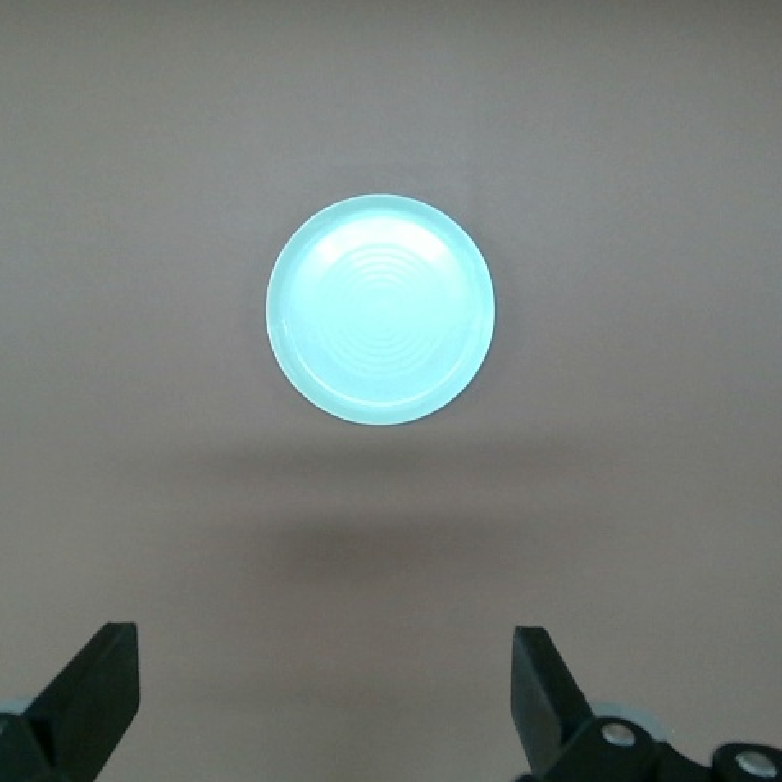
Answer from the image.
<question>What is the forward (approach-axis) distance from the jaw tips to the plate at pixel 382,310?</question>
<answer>Around 37 centimeters to go.</answer>
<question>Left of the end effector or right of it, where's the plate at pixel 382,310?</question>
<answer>right</answer>
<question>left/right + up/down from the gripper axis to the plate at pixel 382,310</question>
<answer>You'd move 2 centimeters to the right and 10 centimeters up.</answer>
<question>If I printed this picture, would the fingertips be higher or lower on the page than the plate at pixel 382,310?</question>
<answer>In the picture, the fingertips appear lower than the plate at pixel 382,310.</answer>
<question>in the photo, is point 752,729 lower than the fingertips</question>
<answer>Yes.</answer>
